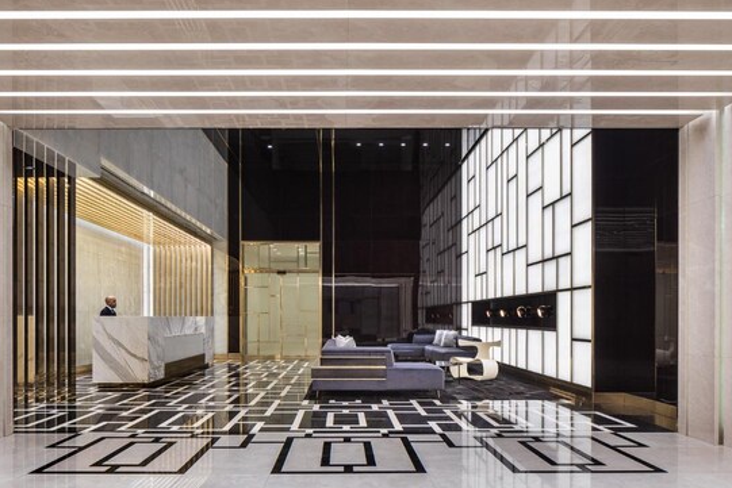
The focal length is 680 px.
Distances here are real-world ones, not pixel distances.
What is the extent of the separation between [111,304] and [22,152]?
3.70 metres

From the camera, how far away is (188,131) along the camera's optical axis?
48.1ft

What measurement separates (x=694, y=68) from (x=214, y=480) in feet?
15.6

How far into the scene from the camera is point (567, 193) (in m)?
9.70

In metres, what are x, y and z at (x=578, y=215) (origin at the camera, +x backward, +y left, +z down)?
(-9.31, -2.89, -0.39)

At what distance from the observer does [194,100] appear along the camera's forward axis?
5797mm

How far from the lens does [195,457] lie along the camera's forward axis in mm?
5599

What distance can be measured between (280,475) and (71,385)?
565 centimetres

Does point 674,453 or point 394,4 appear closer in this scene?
point 394,4

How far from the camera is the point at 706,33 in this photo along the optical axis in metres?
4.57

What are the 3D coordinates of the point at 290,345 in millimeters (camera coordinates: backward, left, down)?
(-16208, 1823, 2436)

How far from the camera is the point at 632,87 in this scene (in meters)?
5.61

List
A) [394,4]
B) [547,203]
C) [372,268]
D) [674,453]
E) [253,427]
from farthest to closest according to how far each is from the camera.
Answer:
[372,268] → [547,203] → [253,427] → [674,453] → [394,4]

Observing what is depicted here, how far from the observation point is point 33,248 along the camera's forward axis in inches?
350

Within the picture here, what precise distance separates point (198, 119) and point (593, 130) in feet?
17.1

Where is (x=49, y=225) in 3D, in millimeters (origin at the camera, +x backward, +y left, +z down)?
(-9317, 4431, -265)

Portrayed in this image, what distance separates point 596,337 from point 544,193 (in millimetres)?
2820

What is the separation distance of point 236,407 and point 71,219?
12.7 feet

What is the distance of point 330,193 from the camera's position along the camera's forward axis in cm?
1587

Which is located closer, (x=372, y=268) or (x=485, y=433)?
(x=485, y=433)

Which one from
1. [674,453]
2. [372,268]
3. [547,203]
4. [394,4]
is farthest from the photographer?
[372,268]

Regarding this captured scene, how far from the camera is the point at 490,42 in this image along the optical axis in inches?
184

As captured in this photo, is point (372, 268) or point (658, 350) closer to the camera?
point (658, 350)
